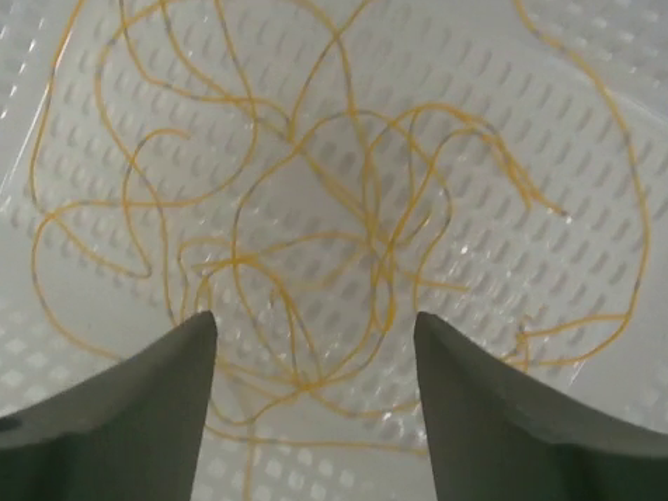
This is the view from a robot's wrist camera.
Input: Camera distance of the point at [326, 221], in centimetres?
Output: approx. 24.7 centimetres
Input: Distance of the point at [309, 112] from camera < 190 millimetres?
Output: no
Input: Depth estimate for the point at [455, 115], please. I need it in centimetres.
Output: approx. 24.3 centimetres
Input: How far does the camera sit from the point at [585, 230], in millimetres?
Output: approx. 244 millimetres
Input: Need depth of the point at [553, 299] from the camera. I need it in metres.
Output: approx. 0.246 metres
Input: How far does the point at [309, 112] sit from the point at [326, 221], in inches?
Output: approx. 1.9 inches
